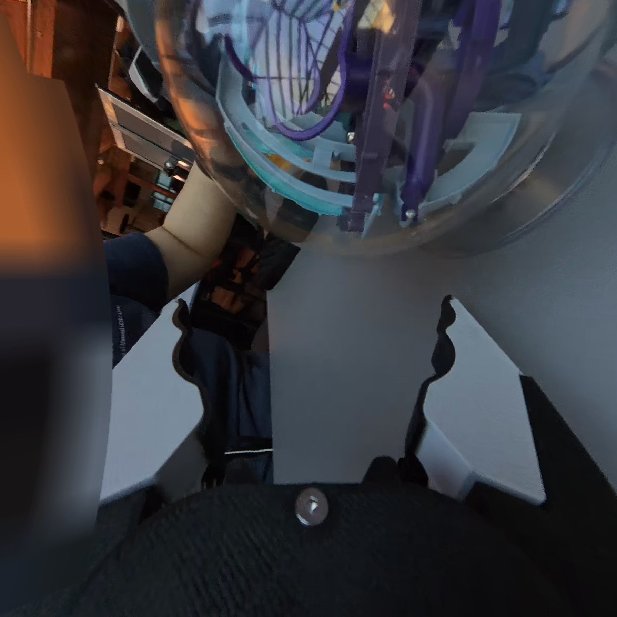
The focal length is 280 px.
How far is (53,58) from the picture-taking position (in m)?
3.806

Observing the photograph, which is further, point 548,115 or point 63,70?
point 63,70

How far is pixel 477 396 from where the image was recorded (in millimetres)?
74

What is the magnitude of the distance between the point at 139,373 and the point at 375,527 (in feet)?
0.248

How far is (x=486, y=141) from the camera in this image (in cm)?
9.6

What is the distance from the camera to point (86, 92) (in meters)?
4.089

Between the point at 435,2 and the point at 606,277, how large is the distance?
11.0 centimetres

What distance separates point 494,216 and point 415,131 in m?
0.087

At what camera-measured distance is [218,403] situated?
31.2cm

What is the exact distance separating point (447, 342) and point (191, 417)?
0.085 meters

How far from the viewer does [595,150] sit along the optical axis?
0.118 meters

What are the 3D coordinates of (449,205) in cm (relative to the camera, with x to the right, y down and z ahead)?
(5.6, -4.0, 10.9)

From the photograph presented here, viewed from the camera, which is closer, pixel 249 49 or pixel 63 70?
pixel 249 49

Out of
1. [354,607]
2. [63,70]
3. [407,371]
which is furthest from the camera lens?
[63,70]

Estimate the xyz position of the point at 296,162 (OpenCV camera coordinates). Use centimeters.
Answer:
(-0.4, -5.0, 9.7)

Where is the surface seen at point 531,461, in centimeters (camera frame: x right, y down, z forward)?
(4.9, 3.4, 5.9)

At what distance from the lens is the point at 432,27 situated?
7.6 cm

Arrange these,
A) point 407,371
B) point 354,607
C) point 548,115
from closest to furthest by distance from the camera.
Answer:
point 354,607, point 548,115, point 407,371

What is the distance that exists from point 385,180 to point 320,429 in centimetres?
19.3

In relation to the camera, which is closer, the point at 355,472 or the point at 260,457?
the point at 355,472

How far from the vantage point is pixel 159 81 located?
0.174 metres

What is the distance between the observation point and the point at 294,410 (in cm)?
26.8

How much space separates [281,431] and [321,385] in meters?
0.075
